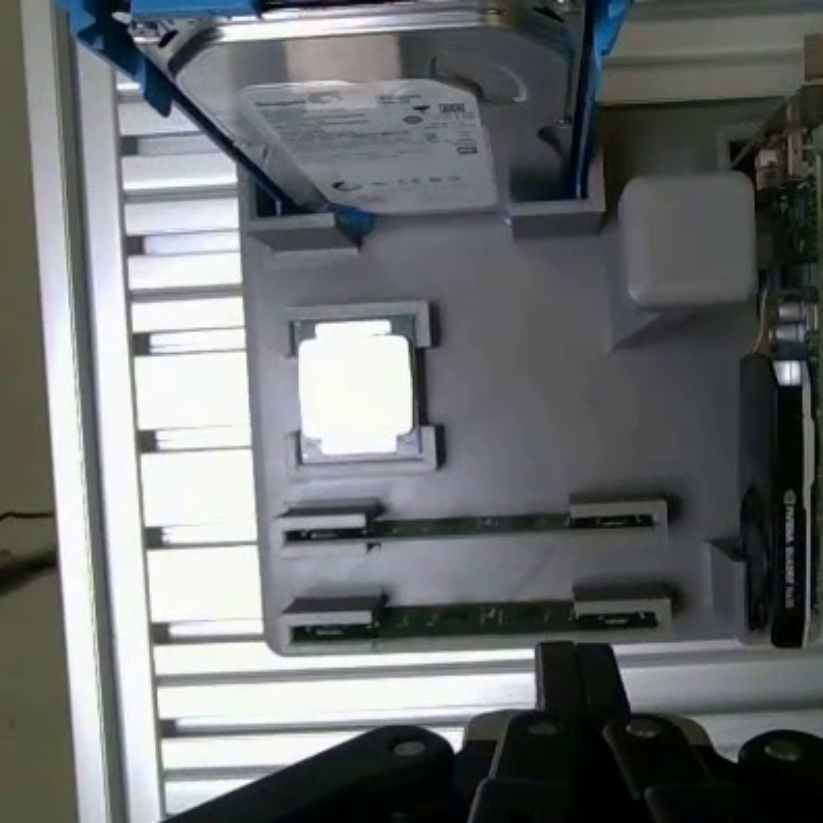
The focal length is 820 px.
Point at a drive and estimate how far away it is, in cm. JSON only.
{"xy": [370, 139], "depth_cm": 23.2}
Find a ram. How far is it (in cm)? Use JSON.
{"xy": [473, 610], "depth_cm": 31.6}
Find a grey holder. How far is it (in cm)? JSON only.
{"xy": [517, 407], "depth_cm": 31.9}
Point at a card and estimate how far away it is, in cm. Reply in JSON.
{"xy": [784, 511], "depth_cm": 24.7}
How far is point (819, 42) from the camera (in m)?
0.195
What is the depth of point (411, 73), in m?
0.194
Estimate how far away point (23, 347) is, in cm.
118.9
